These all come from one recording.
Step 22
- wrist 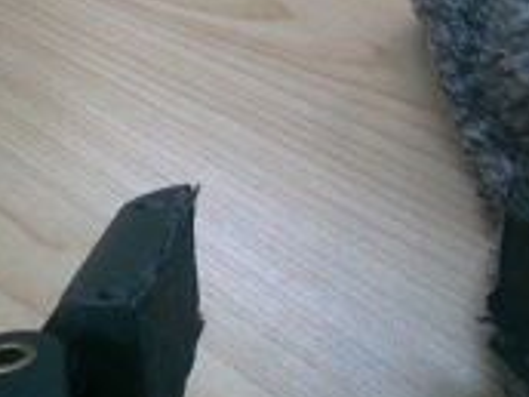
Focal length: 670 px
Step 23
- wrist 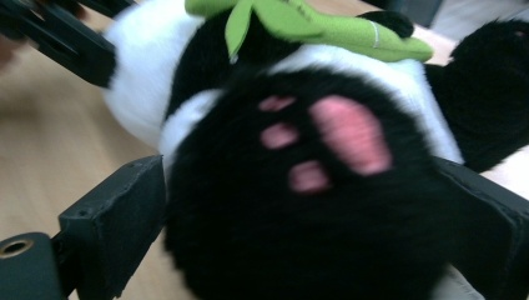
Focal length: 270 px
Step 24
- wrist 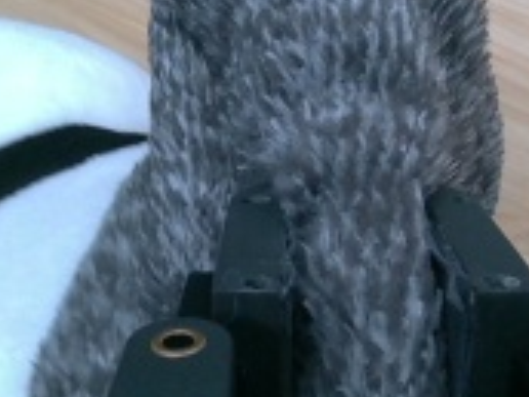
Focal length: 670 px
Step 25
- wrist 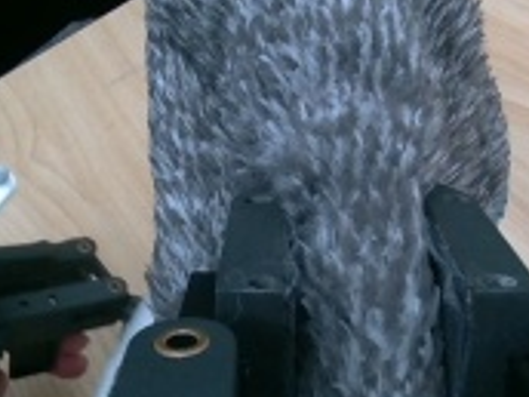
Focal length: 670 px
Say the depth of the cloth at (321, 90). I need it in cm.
About 10.2 centimeters.

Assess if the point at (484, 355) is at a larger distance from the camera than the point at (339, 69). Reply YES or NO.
NO.

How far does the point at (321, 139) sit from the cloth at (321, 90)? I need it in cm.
About 1.0 centimeters.

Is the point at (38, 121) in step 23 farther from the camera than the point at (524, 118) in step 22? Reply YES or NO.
YES.

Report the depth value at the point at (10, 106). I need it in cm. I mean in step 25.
About 45.5 centimeters.

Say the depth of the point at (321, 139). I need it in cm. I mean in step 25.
About 9.5 centimeters.

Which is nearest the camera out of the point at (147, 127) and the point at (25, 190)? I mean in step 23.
The point at (147, 127).

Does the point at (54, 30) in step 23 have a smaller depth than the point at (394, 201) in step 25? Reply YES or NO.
NO.

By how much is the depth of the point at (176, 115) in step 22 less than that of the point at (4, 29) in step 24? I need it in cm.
4.8 centimeters.

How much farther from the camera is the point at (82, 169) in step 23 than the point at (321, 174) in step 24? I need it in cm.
9.2 centimeters.

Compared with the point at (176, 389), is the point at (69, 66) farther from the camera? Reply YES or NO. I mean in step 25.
YES.

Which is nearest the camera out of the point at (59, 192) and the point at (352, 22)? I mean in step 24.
The point at (352, 22).

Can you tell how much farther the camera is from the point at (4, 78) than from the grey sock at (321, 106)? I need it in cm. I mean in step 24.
About 11.7 centimeters.

